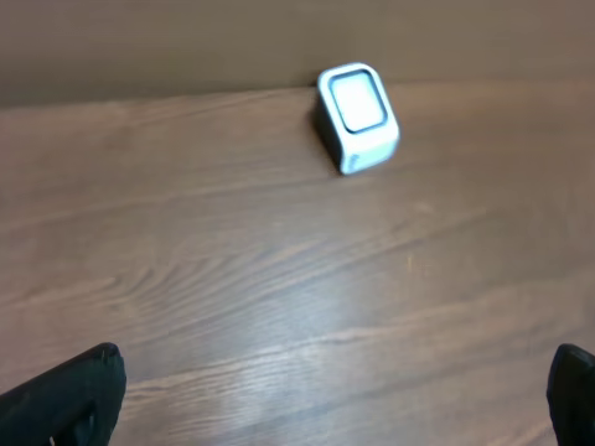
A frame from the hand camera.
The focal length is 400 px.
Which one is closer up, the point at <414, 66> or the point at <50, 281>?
the point at <50, 281>
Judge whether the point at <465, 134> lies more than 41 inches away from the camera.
no
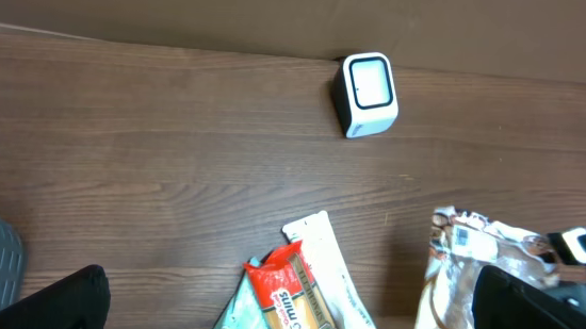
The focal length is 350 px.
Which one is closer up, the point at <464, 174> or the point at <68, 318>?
the point at <68, 318>
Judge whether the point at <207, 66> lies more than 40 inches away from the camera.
no
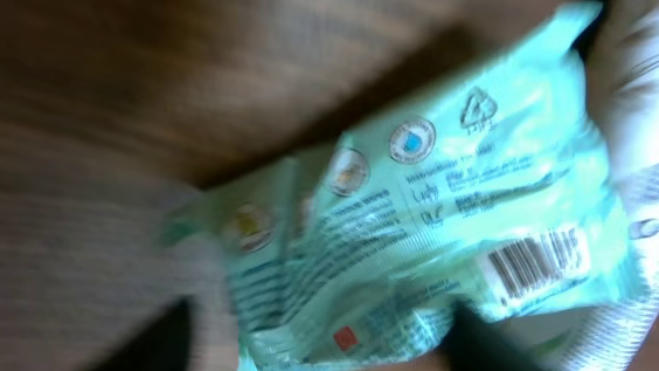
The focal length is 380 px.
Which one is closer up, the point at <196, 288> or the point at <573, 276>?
the point at <573, 276>
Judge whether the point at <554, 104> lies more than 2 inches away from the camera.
yes
